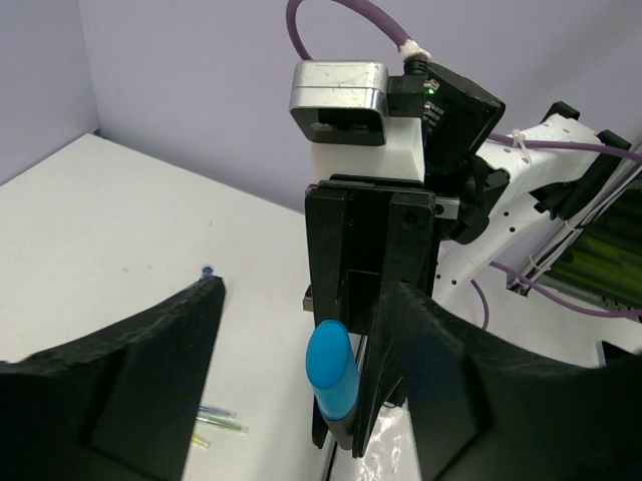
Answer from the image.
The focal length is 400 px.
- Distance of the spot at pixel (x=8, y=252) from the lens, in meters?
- ~0.618 meters
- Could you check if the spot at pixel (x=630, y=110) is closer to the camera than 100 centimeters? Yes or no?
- Yes
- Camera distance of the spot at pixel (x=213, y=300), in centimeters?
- ~13.7 centimeters
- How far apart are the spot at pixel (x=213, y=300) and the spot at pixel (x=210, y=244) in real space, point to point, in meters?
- ~0.616 meters
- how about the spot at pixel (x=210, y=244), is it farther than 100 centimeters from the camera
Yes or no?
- No
